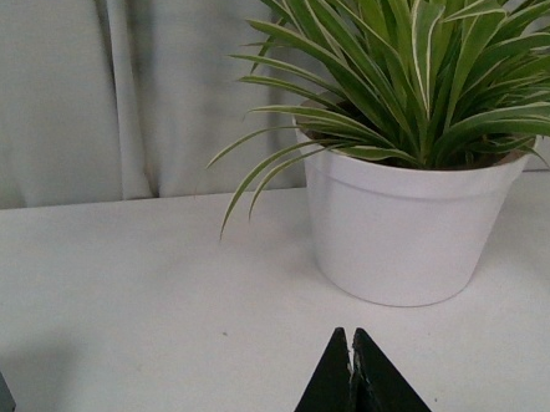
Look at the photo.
When point (344, 110) and point (488, 398) are compared by camera distance, the farther is point (344, 110).
From the viewpoint of this photo, point (118, 405) is 31.9cm away.
Measured from the camera, point (159, 326) is 38.2cm away.
The estimated depth of point (198, 366) from the camera is 34.6cm.
From the viewpoint of this photo, point (85, 342) is 37.0cm away.
The estimated depth of point (88, 207) from the camera is 55.0cm.
In the real scene, point (159, 326) and point (118, 405) are separated by 7.4cm, point to point.
